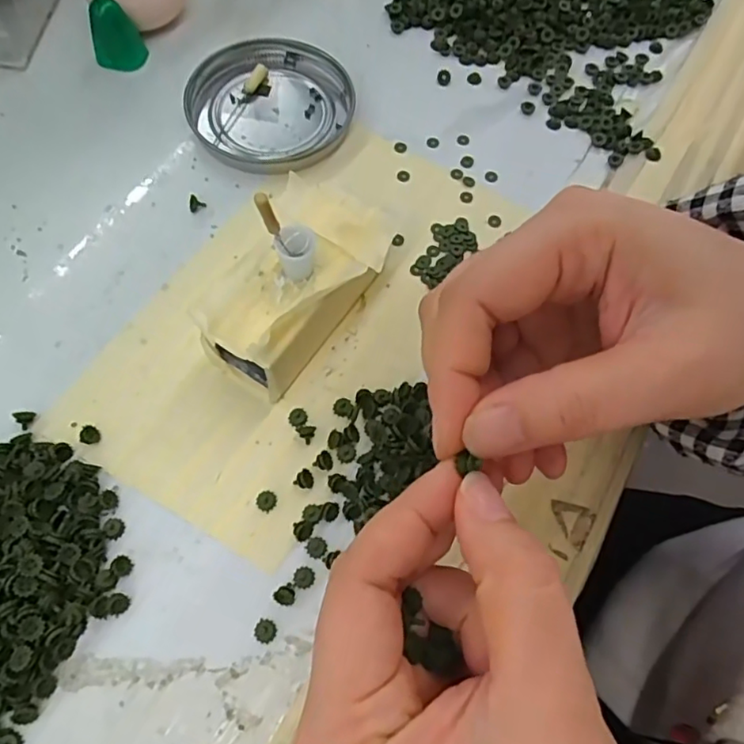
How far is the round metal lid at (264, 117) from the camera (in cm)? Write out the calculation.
Opposite edges: (182, 106), (355, 106)
Real size: about 8.4 cm
Size in the image = 355 - 182 = 173 px
Focal length: about 600 px
Distance from the camera = focal length * real size / size in the image = 600 * 8.4 / 173 = 29.1 cm
